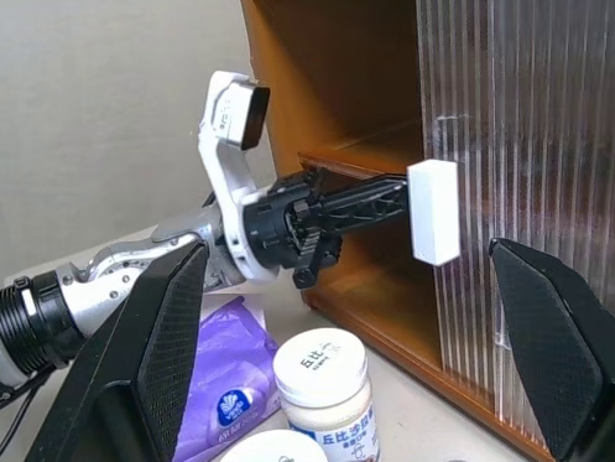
Give the depth of pixel (256, 213) relative to the camera. (in inches) Leave out the unit.
11.5

Tell me: pixel (118, 134) or pixel (5, 338), which is nearer the camera?
pixel (5, 338)

What's the camera depth reading for pixel (232, 109) (inches)? Leave out the unit.
10.9

depth from camera for pixel (134, 445)
(in inches) Leave out the unit.
2.9

Figure out whether pixel (162, 358) or pixel (478, 450) is nearer the camera.
pixel (162, 358)

